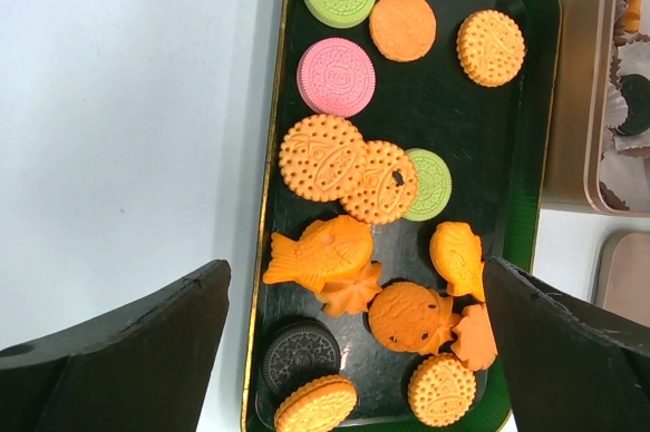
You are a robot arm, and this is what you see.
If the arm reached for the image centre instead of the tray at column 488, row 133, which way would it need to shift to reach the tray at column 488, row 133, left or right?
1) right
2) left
1)
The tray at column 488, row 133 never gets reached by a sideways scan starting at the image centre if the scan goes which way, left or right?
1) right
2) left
2)
